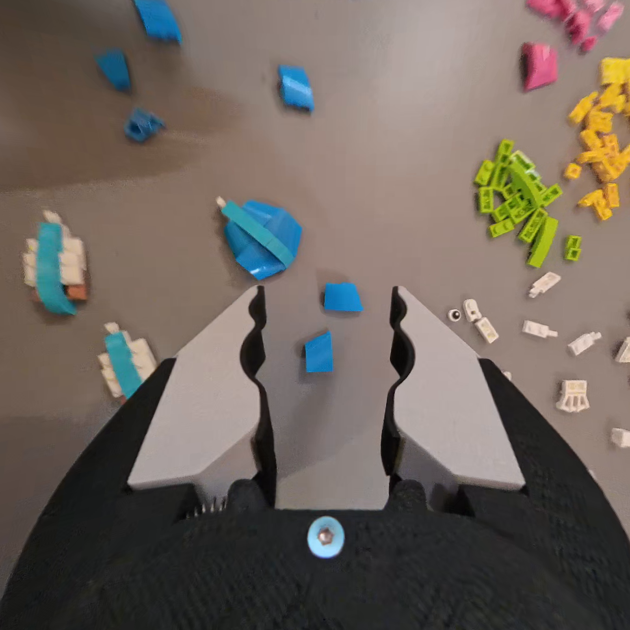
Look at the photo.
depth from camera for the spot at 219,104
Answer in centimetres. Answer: 19.0 cm
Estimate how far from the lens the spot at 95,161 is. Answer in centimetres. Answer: 18.3 cm
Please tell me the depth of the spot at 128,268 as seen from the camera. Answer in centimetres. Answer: 18.6 cm
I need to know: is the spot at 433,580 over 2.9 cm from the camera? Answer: Yes
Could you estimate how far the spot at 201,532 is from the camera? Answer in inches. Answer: 2.0 in
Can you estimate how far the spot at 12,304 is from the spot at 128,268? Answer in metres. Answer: 0.062 m
